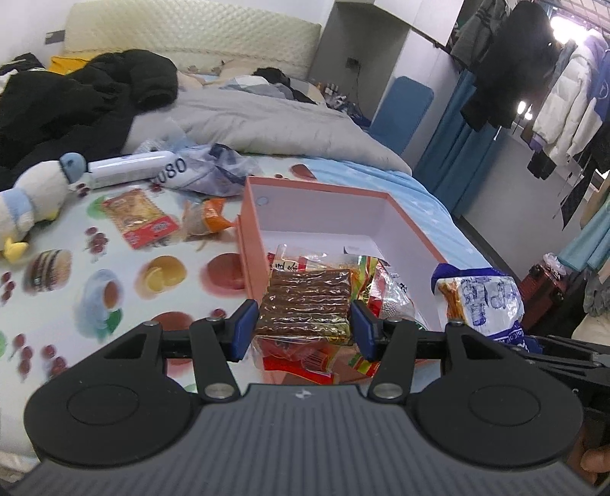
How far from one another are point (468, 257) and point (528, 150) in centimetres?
170.1

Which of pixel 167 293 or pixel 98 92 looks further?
pixel 98 92

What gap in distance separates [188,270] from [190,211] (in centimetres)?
12.3

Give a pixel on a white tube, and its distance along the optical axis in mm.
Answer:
(126, 170), 524 mm

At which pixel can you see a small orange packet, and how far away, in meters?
(208, 219), 0.489 meters

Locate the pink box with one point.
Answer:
(252, 244)

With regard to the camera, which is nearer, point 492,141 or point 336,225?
point 336,225

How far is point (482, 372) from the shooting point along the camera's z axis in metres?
0.059

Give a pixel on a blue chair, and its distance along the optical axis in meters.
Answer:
(400, 111), 1.729 meters

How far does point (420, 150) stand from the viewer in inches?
94.69

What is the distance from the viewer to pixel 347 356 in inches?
5.56

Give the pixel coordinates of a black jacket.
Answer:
(76,99)

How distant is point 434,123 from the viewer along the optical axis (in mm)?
2221

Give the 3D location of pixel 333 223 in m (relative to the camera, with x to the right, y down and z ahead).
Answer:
(0.059, -0.036, 0.606)

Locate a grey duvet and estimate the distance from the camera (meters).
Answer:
(267, 122), 0.873 meters

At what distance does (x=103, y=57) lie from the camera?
1.999 feet

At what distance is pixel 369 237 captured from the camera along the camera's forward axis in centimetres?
65.0

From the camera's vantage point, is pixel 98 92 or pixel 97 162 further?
pixel 98 92

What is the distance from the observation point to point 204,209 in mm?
494

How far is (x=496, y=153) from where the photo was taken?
1.910 metres

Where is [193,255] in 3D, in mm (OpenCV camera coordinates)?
(-194, 27, 466)

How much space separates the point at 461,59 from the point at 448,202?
140.5 cm

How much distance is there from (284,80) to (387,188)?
1.064 meters
